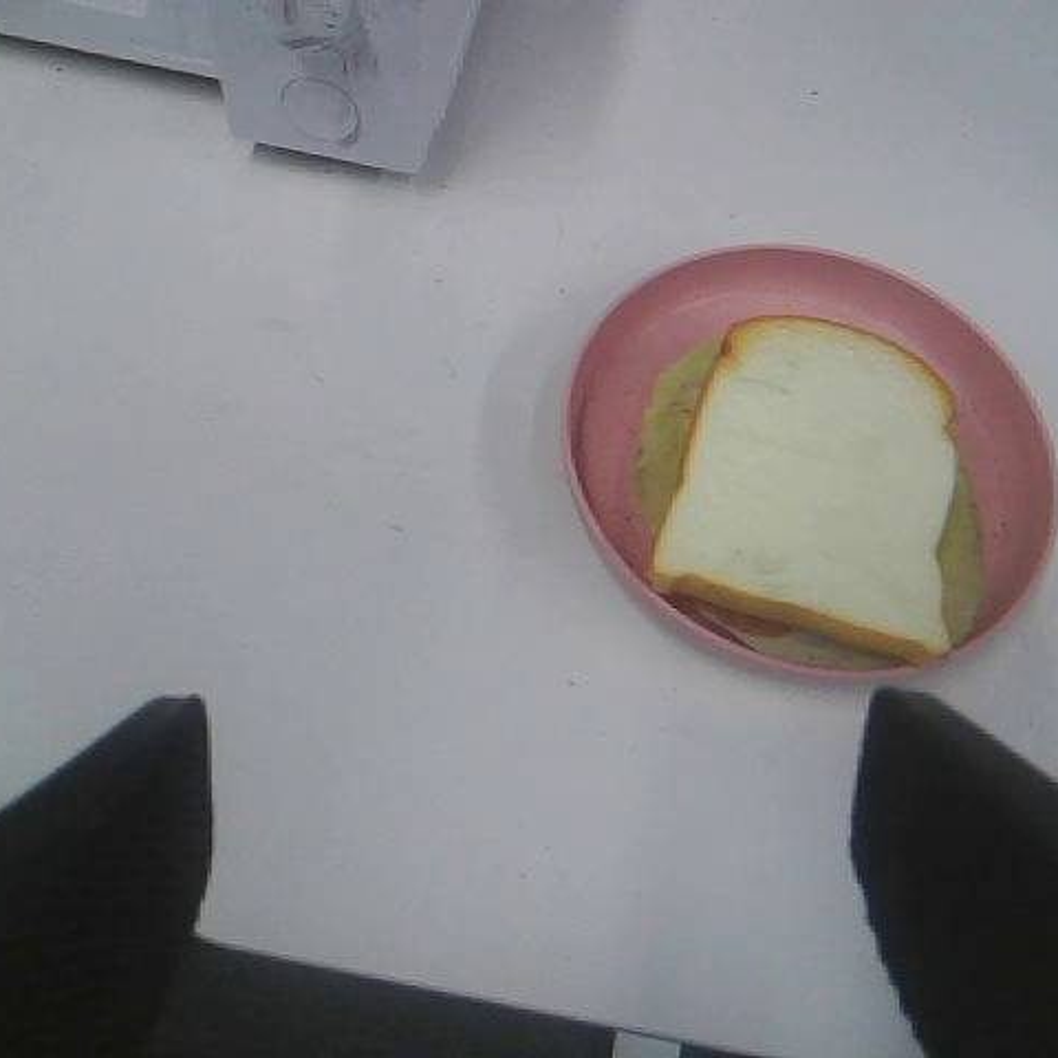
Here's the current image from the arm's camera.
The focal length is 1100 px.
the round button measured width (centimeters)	4
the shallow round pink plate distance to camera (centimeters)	51
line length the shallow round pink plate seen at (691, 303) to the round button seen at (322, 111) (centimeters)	19
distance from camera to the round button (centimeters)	50
